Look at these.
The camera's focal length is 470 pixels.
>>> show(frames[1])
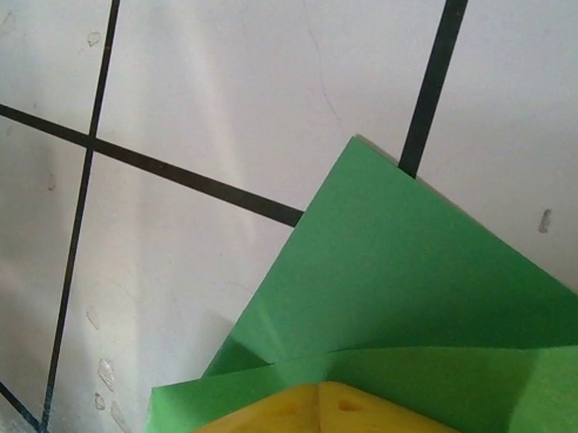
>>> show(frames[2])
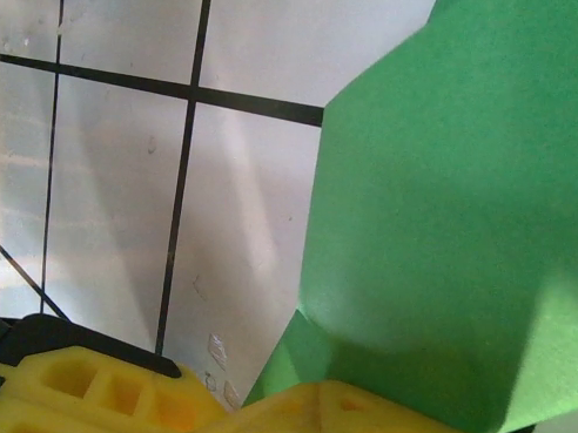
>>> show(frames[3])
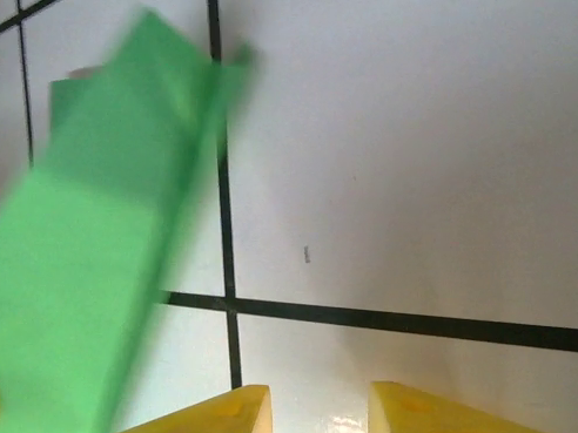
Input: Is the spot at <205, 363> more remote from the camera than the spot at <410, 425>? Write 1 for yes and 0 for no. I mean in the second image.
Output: 1
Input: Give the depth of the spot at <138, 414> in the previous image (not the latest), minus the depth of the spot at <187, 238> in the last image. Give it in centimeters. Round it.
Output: -3
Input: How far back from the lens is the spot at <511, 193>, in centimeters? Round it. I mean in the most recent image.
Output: 8
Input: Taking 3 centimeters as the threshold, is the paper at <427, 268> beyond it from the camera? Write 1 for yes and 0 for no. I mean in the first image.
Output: 1
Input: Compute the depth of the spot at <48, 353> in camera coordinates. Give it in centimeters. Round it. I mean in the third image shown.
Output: 14
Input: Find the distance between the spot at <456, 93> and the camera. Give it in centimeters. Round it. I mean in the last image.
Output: 8
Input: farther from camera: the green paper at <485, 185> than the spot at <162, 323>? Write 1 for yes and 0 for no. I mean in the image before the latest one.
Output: 0
